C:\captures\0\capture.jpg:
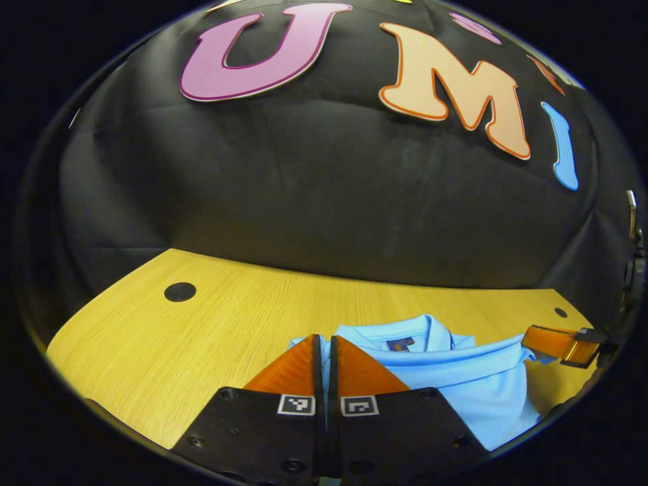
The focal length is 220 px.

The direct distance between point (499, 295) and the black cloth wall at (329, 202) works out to 16 in.
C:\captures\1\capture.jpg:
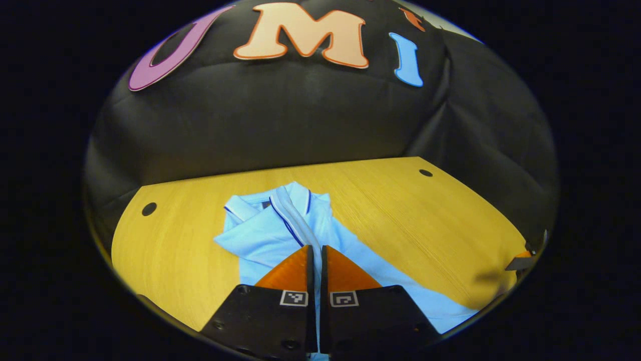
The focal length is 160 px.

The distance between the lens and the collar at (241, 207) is 10 in.
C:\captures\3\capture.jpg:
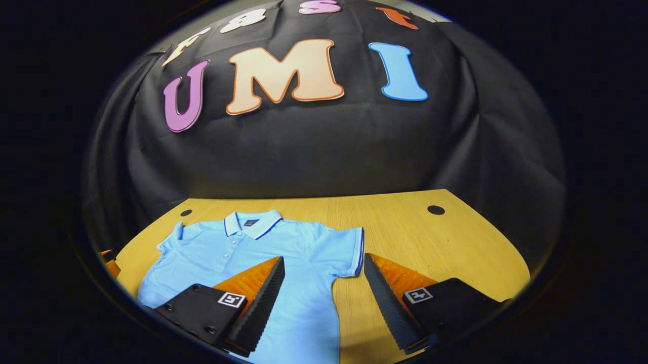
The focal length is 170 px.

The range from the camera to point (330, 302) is 7 in.
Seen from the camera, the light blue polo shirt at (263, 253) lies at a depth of 11 in.
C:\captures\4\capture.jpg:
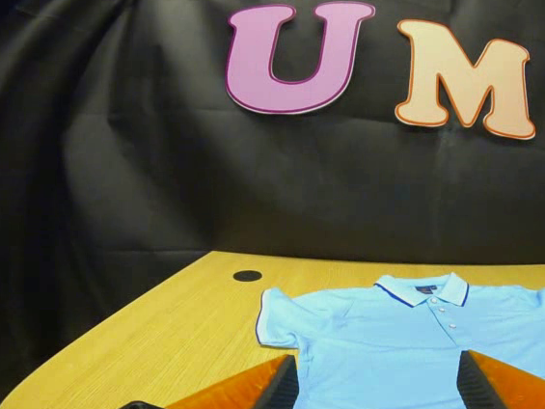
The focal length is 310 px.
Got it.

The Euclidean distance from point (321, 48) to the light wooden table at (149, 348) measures 25 in.
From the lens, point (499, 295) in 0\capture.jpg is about 13 in away.
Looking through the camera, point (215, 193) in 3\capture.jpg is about 20 in away.
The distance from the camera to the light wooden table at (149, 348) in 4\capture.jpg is 12 in.
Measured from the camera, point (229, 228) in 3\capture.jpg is 14 in away.
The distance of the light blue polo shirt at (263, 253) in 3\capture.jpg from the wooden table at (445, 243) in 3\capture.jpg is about 15 in.
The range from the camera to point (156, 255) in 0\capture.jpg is 14 in.
